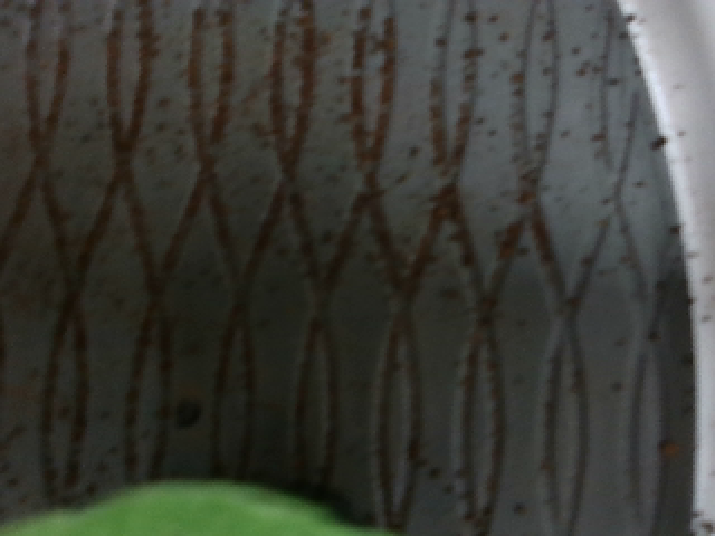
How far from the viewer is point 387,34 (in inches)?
3.34

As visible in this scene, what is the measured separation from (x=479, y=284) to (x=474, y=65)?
0.027 m

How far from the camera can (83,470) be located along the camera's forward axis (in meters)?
0.081

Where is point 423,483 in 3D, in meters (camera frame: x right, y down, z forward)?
(0.007, 0.026, 0.082)

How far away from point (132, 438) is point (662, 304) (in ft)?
0.216

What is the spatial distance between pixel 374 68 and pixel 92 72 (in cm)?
3.4

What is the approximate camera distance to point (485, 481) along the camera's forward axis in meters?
0.083

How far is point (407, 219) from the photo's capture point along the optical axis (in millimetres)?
84

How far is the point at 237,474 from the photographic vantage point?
0.082 metres

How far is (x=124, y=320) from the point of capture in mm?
82

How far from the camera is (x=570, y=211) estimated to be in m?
0.084

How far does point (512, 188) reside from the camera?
8.4cm

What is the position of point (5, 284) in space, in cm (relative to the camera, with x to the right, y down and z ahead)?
(-4.3, 0.2, 8.2)

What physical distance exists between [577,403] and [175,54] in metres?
0.065

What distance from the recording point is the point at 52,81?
84 mm

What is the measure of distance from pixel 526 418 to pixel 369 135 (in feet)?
0.130

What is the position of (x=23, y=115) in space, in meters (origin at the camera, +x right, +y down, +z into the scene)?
(-0.042, -0.018, 0.083)
